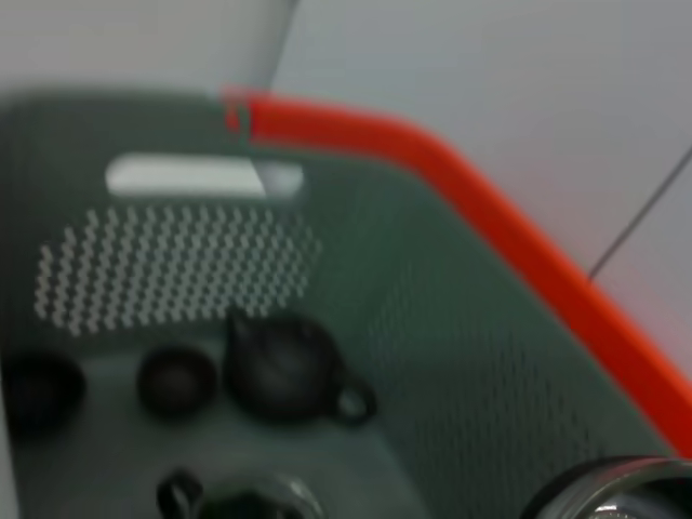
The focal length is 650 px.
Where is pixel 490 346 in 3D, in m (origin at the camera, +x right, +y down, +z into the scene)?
(0.076, 0.046, 0.361)

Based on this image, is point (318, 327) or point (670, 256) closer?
point (670, 256)

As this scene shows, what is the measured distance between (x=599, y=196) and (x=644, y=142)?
0.036 meters

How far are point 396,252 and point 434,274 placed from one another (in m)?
0.030

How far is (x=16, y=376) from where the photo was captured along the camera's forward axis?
35.0 centimetres

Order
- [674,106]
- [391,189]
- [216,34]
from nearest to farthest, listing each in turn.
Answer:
1. [674,106]
2. [391,189]
3. [216,34]

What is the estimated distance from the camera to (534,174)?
0.397 metres

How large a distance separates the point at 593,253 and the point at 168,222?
233 mm

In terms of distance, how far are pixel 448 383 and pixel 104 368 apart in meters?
0.204

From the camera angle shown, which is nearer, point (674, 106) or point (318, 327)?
point (674, 106)

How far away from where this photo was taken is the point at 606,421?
1.010 feet

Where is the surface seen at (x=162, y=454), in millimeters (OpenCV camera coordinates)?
(-105, 106, 365)

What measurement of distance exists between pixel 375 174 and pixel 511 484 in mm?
187

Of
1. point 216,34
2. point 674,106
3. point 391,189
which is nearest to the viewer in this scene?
point 674,106

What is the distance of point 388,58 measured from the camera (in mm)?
511

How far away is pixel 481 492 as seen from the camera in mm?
370

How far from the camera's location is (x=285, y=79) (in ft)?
2.051

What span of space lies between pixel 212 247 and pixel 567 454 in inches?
8.62

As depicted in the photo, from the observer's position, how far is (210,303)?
408 mm

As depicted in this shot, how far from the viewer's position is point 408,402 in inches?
16.37

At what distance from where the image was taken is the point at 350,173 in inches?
14.87

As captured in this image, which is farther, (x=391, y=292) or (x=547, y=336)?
(x=391, y=292)

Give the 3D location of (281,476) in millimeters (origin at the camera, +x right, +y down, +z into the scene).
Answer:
(-41, 124, 381)
